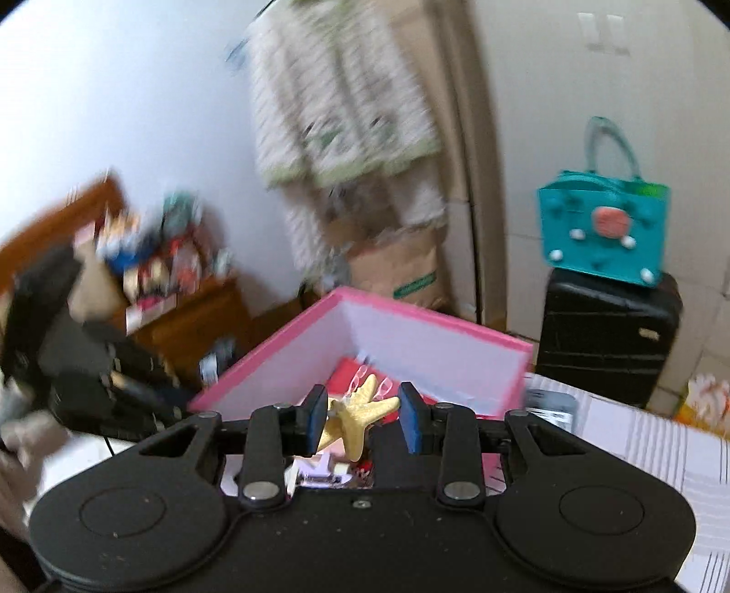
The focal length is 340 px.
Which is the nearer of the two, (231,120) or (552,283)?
(552,283)

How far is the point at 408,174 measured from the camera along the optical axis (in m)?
1.131

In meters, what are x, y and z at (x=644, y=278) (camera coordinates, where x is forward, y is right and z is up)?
(0.543, 0.613, 0.081)

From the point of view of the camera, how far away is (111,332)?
25.2 centimetres

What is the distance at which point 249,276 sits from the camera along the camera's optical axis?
1577 millimetres

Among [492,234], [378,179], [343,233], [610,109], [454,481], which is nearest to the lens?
[454,481]

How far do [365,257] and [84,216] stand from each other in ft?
3.793

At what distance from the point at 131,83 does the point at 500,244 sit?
164.5cm

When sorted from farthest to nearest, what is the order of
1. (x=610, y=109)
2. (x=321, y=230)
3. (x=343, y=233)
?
(x=343, y=233)
(x=321, y=230)
(x=610, y=109)

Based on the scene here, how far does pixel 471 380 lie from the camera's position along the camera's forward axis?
0.960 ft

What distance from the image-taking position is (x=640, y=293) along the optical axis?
0.569 m

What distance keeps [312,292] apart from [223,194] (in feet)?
2.319

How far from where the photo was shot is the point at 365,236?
5.216ft

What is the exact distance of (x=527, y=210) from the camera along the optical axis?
87.0 centimetres

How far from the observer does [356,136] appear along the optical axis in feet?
2.990

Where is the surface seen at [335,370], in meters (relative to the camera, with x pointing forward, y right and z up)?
(0.384, -0.029, -0.061)

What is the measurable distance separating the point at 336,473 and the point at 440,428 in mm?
193

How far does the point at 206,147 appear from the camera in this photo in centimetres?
121.4

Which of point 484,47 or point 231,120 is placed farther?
point 231,120

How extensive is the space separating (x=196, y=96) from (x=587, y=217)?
144.6cm

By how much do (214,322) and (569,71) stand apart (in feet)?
4.493

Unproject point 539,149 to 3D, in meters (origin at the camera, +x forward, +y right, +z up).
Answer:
(0.734, 0.473, 0.441)

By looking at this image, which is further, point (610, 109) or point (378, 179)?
point (378, 179)
